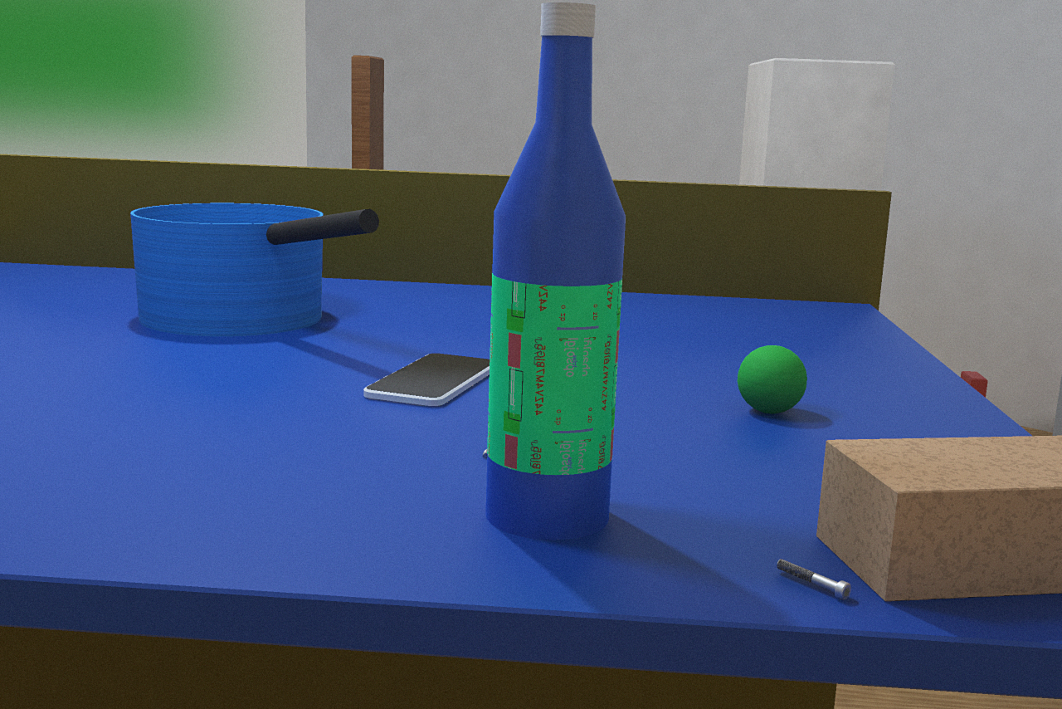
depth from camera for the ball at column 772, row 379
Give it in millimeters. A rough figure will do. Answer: Estimated at 883 millimeters.
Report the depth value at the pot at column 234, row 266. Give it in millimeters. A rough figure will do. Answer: The pot at column 234, row 266 sits about 1100 millimeters away.
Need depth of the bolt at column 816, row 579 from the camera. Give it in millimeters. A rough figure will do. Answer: 585 millimeters.
